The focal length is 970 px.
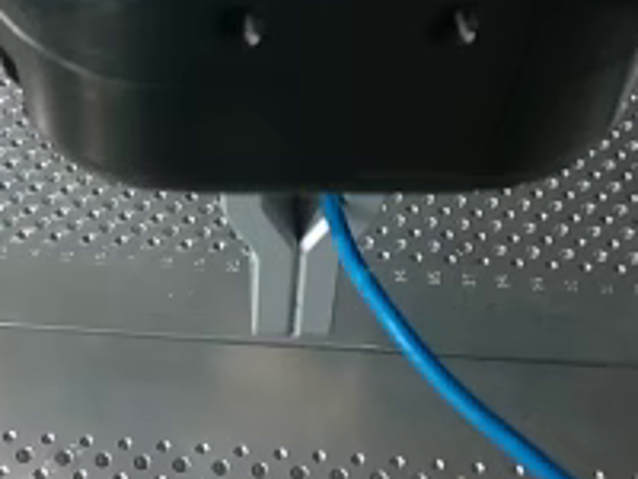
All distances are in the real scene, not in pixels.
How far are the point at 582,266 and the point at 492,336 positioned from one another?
0.082 metres

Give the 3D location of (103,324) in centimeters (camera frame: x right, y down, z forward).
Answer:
(-12.1, 4.8, 53.7)

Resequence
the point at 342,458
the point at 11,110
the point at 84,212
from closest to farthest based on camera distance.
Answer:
the point at 342,458 < the point at 84,212 < the point at 11,110

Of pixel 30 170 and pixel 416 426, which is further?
pixel 30 170

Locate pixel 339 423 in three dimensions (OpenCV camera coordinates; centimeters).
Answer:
(1.1, 9.6, 50.9)

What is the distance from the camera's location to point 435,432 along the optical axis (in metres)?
0.511

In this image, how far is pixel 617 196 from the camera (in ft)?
2.111

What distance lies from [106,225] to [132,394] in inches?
4.92

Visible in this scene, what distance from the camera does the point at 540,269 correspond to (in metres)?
0.595

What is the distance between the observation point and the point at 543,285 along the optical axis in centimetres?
58.6

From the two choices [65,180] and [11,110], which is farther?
[11,110]

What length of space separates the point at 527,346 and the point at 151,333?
211 mm

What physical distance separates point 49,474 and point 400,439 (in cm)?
18.0

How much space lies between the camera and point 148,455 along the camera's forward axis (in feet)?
1.589

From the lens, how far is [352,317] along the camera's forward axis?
557 mm

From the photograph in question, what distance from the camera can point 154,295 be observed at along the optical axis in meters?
0.553

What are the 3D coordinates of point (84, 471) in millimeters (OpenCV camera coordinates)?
(-117, 116, 475)

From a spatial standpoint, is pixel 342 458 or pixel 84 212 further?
pixel 84 212

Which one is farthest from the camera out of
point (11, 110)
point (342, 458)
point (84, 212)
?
point (11, 110)

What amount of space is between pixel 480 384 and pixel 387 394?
0.169 feet

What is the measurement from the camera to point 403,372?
53.5cm

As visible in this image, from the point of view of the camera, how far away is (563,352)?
0.555 metres

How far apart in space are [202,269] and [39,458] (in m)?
0.150
